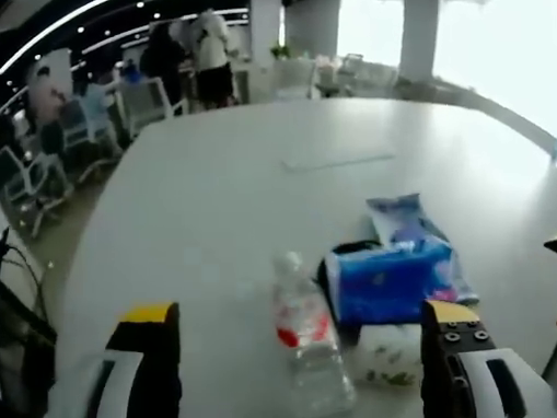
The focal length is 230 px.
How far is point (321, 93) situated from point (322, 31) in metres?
2.568

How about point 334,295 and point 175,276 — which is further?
point 175,276

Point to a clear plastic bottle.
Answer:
(311, 344)

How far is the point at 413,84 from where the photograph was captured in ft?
6.434

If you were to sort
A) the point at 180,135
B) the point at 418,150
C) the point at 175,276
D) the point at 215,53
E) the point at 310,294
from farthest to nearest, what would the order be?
the point at 215,53
the point at 180,135
the point at 418,150
the point at 175,276
the point at 310,294

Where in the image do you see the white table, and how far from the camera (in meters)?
(223,201), 0.397 meters

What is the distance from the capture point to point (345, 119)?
736 millimetres

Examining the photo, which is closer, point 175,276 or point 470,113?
point 175,276

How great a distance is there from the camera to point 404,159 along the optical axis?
510mm

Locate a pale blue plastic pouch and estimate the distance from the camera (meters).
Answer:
[405, 218], 0.327 meters

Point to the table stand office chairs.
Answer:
[43, 163]

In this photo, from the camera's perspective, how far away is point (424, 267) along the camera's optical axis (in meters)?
0.203

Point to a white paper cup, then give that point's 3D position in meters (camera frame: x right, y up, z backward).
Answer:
(387, 355), at (0.084, -0.117, -0.143)

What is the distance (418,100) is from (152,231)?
264.0 centimetres

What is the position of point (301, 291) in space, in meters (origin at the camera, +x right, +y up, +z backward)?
(0.020, -0.075, -0.202)

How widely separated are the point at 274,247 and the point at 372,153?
370mm

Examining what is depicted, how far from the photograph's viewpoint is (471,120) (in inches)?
37.14

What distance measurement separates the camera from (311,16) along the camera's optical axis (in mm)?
3952

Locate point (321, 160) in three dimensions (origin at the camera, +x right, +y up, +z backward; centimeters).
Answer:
(9.4, 10.9, -50.3)

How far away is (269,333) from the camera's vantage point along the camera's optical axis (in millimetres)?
218

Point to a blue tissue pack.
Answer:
[390, 278]

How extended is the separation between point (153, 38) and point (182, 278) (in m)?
2.758

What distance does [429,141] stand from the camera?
1.999 feet
